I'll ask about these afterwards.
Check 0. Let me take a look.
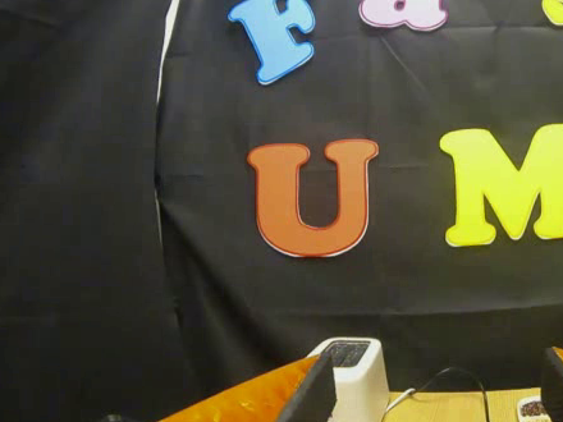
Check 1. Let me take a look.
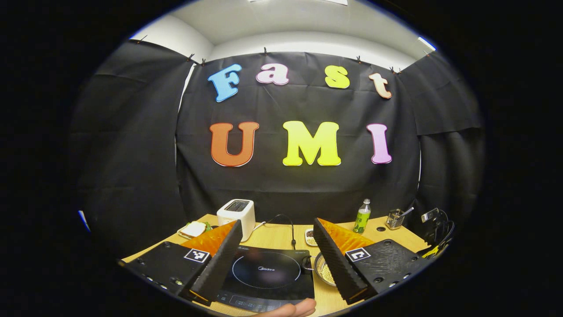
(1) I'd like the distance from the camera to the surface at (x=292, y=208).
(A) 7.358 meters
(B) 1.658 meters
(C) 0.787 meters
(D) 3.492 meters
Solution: (C) 0.787 meters
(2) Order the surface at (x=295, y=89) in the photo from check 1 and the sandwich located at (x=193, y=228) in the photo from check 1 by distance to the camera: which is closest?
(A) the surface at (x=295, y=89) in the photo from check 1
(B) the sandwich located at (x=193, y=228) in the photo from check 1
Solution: (B) the sandwich located at (x=193, y=228) in the photo from check 1
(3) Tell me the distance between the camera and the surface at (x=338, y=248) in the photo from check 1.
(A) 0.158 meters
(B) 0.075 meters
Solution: (B) 0.075 meters
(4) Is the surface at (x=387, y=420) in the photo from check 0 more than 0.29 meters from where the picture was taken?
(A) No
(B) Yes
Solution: (B) Yes
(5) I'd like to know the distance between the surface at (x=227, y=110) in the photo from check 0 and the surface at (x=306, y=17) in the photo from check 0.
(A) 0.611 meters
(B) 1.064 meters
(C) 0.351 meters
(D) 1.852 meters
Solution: (C) 0.351 meters
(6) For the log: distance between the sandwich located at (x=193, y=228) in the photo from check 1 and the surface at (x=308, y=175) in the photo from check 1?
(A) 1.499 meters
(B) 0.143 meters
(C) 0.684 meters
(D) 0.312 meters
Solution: (C) 0.684 meters
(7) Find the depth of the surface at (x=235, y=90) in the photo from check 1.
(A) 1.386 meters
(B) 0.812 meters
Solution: (B) 0.812 meters
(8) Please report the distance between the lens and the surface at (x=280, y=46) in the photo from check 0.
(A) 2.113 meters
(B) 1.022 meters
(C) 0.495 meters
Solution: (B) 1.022 meters
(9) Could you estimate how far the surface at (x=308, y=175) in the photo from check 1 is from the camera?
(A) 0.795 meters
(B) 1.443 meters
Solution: (A) 0.795 meters
